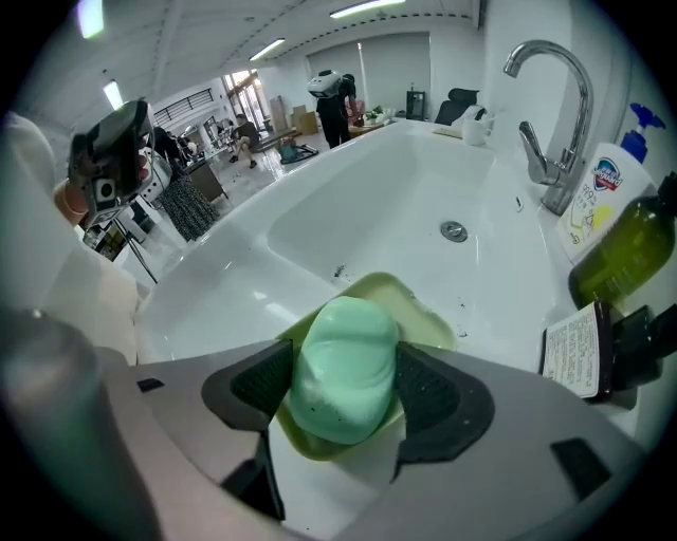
Operator: need distance the spot at (442, 282) to the spot at (371, 166)
Use cm. Return JSON.
Robot: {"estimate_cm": 30.2}
Operator: Need depth of the spot at (273, 160) from the camera. Use cm. Return JSON.
Robot: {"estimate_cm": 294.4}
Operator: Would the spot at (376, 174) be farther from the viewpoint than the spot at (260, 153)? Return JSON.
Robot: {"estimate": false}
